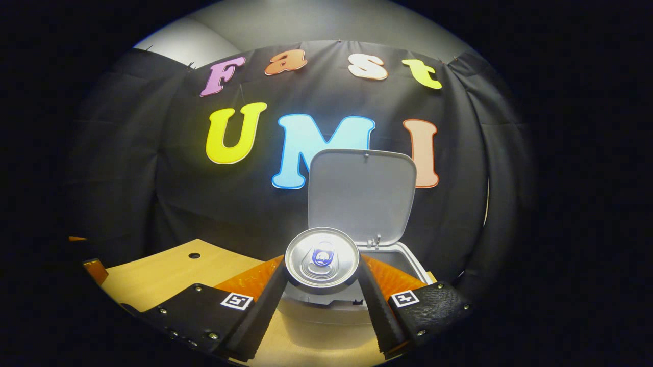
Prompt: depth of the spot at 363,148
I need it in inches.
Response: About 21 in.

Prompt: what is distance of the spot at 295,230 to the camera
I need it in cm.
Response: It's about 56 cm away.

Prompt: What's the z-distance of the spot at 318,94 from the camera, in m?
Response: Approximately 0.54 m.

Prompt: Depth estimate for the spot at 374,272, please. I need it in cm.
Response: Roughly 11 cm from the viewpoint.

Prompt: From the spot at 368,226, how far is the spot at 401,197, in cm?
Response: About 9 cm, straight-line.

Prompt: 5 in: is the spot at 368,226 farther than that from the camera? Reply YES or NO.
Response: YES

